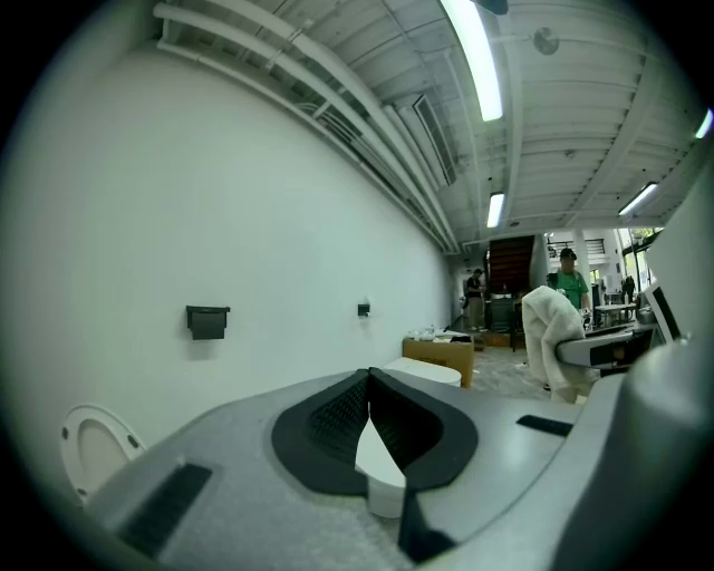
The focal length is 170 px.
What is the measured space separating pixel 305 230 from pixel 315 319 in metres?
0.589

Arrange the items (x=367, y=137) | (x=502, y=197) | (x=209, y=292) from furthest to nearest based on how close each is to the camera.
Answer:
1. (x=502, y=197)
2. (x=367, y=137)
3. (x=209, y=292)

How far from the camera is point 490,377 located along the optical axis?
1911 mm

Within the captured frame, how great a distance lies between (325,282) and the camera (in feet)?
3.799

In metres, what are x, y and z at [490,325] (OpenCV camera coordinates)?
(3.394, 1.028, 3.762)

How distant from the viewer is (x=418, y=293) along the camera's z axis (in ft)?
8.692

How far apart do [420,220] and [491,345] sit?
335.9cm

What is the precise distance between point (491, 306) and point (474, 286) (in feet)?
2.705

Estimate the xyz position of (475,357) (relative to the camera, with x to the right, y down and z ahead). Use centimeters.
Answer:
(225.6, 141.0, 281.7)

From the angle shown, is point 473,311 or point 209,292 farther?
point 473,311

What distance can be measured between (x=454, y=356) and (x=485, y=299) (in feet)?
11.701

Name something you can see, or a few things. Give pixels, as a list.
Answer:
- cloth (550, 329)

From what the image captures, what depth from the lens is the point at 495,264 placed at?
4.227m

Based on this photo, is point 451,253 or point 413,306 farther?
point 451,253

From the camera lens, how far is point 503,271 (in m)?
4.103

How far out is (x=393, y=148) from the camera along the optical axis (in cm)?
135.1

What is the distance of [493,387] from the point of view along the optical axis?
1.631 metres

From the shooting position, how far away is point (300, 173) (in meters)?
1.001
